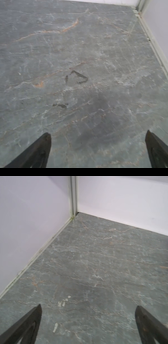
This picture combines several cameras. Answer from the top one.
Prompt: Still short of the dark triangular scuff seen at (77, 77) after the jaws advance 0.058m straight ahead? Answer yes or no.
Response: yes

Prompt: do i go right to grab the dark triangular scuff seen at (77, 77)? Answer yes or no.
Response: no

